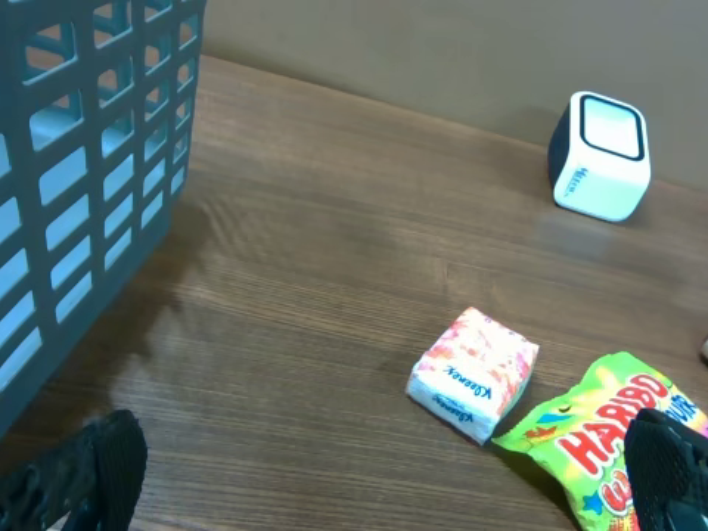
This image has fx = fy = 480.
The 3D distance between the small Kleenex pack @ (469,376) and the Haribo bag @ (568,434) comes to 0.061 m.
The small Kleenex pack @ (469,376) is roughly 0.054 m across.
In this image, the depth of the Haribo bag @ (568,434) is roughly 0.258 m.
